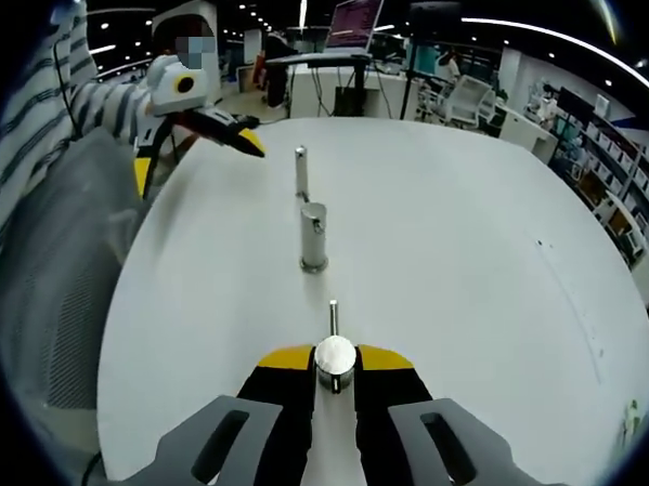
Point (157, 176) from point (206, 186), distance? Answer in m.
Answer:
about 0.466 m
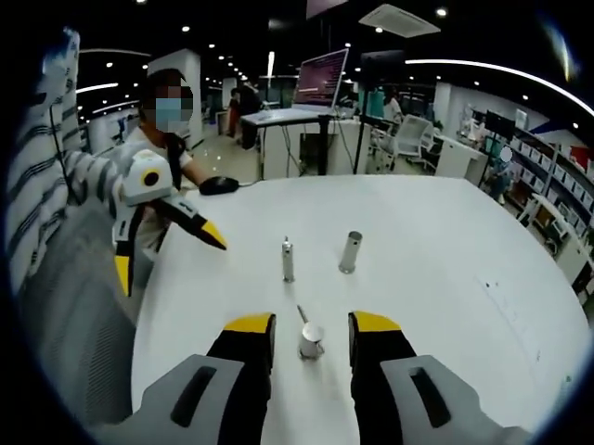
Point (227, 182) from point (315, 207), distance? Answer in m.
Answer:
about 0.242 m
